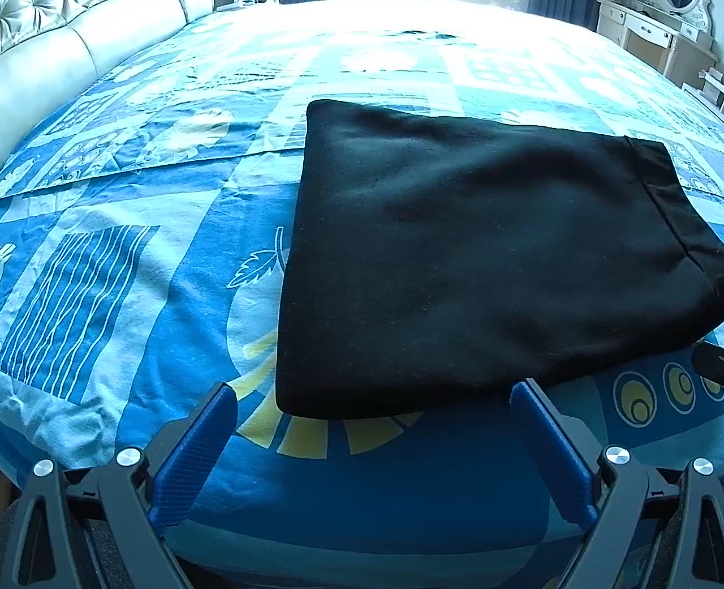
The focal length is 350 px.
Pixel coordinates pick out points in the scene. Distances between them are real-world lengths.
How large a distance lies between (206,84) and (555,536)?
671 mm

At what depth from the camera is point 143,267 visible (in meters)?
0.218

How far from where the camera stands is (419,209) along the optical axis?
17.2 centimetres

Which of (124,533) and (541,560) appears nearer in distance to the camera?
(124,533)

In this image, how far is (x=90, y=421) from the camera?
150 mm

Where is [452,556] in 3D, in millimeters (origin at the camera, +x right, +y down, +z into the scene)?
(38, 114, 116)

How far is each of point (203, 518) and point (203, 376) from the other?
75mm

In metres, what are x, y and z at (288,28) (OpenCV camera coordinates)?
(-0.197, -0.688, 0.695)

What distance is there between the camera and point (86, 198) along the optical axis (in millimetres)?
295

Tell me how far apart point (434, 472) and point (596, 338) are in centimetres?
9.4

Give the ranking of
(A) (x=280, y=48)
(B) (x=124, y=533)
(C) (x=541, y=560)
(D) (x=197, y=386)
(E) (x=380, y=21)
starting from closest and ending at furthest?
(B) (x=124, y=533), (C) (x=541, y=560), (D) (x=197, y=386), (A) (x=280, y=48), (E) (x=380, y=21)

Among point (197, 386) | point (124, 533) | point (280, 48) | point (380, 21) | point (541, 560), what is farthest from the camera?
point (380, 21)

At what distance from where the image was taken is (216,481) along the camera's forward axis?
0.446ft

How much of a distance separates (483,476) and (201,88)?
1.991 ft

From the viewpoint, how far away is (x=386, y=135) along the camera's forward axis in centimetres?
22.1

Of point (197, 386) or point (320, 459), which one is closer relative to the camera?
point (320, 459)

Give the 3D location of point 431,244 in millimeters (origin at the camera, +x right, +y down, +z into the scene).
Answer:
(33, -24, 160)

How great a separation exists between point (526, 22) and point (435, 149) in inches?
45.83

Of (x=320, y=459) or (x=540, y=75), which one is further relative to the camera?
(x=540, y=75)

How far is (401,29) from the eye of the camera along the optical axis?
60.7 centimetres

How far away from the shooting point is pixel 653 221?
170mm

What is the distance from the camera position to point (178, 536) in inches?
4.74

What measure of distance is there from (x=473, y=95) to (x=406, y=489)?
1.394 ft
